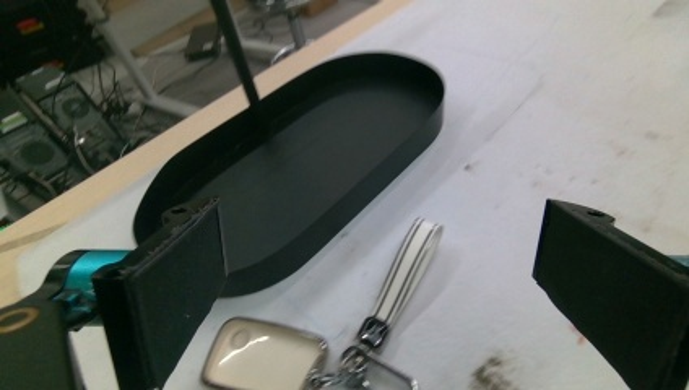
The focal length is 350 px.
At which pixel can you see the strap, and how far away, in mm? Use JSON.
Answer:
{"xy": [403, 275], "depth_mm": 215}

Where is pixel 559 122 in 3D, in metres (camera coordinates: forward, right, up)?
(0.303, 0.188, 0.062)

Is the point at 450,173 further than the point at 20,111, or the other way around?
the point at 20,111

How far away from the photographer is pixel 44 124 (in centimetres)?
108.6

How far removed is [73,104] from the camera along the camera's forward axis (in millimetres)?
1250

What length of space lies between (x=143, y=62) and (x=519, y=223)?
7.760 feet

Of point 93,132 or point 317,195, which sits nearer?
point 317,195

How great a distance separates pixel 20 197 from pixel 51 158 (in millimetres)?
152

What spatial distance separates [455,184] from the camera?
0.273m

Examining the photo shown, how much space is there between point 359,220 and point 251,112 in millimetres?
154

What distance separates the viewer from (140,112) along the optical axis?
5.294 ft

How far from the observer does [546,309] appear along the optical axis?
0.200 meters

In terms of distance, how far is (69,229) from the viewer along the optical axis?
310 mm

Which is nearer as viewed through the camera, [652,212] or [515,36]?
[652,212]

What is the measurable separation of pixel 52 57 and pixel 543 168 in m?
2.491

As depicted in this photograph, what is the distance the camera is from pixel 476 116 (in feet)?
1.066

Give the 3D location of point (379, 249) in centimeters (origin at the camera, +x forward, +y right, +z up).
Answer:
(24.3, 2.5, -3.8)

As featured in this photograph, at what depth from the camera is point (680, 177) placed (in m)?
0.248
